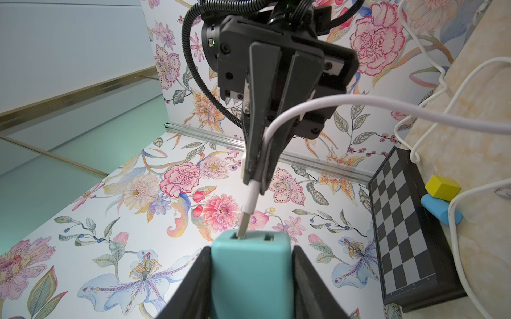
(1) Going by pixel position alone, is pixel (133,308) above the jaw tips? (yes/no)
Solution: No.
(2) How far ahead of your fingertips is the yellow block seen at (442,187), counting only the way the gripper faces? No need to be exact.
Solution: Approx. 20cm.
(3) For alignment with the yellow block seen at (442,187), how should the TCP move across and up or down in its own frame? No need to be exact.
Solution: 34cm right / 10cm down.
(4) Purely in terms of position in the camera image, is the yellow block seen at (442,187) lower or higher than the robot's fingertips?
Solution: Higher.
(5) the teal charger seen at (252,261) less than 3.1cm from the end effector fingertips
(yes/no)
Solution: yes
